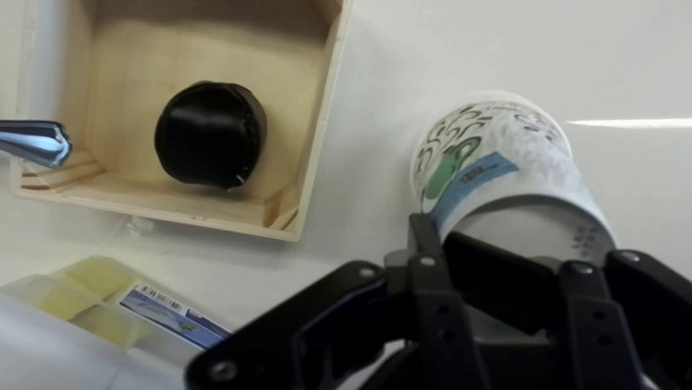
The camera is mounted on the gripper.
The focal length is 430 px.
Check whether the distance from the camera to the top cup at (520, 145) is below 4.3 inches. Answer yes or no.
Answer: No.
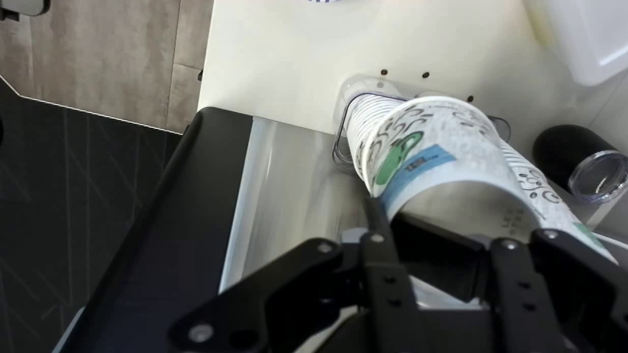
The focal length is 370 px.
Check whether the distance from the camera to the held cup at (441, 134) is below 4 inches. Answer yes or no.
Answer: No.
